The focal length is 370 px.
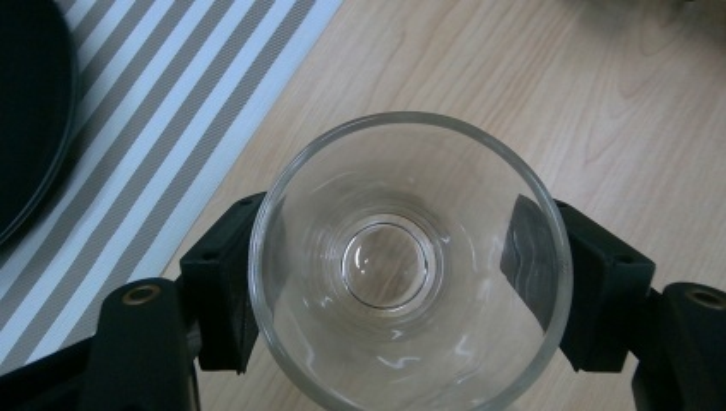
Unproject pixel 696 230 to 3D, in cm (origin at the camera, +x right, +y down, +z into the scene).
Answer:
(18.0, 1.3, 19.9)

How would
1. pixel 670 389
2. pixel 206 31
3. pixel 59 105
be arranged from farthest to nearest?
1. pixel 206 31
2. pixel 59 105
3. pixel 670 389

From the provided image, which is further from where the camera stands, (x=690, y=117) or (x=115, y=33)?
(x=115, y=33)

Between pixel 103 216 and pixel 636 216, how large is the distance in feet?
0.98

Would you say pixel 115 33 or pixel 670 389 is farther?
pixel 115 33

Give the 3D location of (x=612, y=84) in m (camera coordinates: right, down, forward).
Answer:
(0.144, -0.070, 0.214)

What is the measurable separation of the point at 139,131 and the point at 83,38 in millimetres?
75

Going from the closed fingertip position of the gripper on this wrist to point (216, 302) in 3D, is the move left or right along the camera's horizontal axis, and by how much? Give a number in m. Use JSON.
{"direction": "left", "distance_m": 0.037}

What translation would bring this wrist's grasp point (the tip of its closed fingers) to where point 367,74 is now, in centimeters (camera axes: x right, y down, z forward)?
(-0.7, -8.5, 10.7)

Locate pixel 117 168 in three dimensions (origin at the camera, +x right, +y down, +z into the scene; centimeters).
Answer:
(-14.4, -2.2, 21.7)

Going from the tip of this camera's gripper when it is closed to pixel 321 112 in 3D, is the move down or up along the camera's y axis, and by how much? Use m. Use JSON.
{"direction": "up", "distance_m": 0.062}

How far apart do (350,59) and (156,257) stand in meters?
0.16

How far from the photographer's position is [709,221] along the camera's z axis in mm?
200

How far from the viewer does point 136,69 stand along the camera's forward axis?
8.91 inches

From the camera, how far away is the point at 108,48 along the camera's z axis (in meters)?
0.23

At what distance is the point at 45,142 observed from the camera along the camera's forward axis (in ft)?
0.65

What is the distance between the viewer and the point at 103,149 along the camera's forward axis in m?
0.22

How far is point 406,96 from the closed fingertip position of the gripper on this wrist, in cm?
12.7

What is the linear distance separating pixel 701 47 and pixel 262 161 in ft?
0.86

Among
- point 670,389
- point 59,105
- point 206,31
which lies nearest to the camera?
point 670,389

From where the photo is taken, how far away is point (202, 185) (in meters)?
0.21

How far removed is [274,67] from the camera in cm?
22.3

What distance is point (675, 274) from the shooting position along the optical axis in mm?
196

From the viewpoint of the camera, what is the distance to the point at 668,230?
0.20 m

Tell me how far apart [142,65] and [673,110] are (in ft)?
1.03

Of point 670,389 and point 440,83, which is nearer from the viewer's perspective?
point 670,389

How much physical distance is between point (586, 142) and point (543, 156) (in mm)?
26
